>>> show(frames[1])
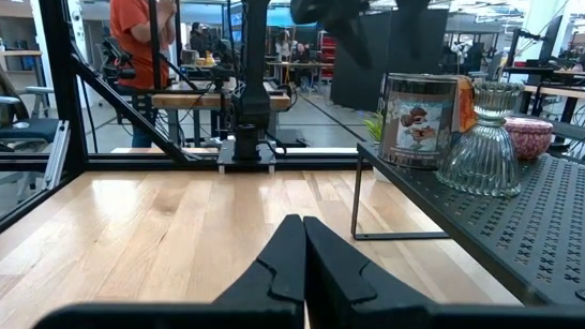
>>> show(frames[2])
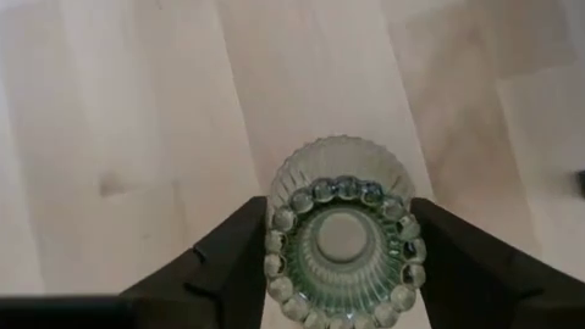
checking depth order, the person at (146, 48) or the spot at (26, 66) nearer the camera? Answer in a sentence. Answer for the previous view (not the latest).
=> Between the person at (146, 48) and the spot at (26, 66), the one more in the foreground is the person at (146, 48).
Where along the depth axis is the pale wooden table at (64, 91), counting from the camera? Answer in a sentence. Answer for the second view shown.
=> Looking through the camera, the pale wooden table at (64, 91) is about 0.240 m away.
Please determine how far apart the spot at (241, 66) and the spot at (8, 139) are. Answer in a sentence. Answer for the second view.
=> The segment joining the spot at (241, 66) and the spot at (8, 139) has a length of 0.150 m.
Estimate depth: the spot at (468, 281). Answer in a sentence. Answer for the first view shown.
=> From where the picture was taken, the spot at (468, 281) is about 0.415 m away.
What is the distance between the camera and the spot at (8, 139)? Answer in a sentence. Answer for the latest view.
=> From the lens, the spot at (8, 139) is about 0.244 m away.
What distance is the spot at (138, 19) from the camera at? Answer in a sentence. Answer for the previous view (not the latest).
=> Looking through the camera, the spot at (138, 19) is about 1.708 m away.
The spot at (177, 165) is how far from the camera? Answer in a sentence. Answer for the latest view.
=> From where the picture was taken, the spot at (177, 165) is about 0.232 m away.
